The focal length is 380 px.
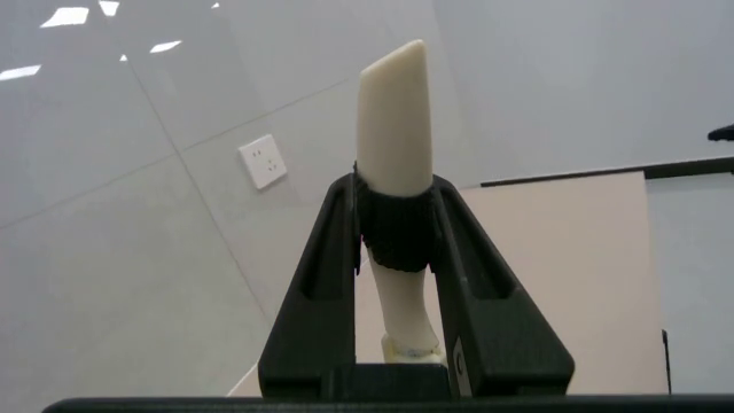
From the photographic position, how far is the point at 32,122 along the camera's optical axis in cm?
45.8

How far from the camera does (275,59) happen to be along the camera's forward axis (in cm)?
77.7

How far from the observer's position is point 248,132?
2.398 feet

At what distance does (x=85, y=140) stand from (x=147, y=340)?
29.3cm

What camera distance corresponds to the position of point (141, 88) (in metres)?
0.57

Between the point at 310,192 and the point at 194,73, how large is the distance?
336 mm

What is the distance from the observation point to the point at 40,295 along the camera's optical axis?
44.7cm

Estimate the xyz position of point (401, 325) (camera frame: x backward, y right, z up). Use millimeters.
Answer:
(-124, 12, -37)

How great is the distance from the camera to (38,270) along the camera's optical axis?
448 mm

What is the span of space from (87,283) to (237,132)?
0.35 metres

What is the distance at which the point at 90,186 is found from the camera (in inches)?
19.75

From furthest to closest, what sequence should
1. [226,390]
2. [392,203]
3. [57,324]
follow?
[226,390], [57,324], [392,203]

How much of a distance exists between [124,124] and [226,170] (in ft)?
0.58

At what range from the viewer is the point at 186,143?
0.62 meters

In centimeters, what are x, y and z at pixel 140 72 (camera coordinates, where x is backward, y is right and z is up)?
(-56.5, -34.5, 21.4)

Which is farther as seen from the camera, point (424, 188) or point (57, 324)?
point (57, 324)

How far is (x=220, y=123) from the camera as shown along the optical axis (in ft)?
2.24

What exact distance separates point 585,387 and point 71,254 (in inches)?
25.94

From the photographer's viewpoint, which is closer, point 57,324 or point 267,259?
point 57,324

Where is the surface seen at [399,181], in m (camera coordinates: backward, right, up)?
(-0.093, 0.008, 0.008)

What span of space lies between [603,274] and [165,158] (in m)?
0.74

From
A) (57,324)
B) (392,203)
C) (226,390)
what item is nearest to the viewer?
(392,203)
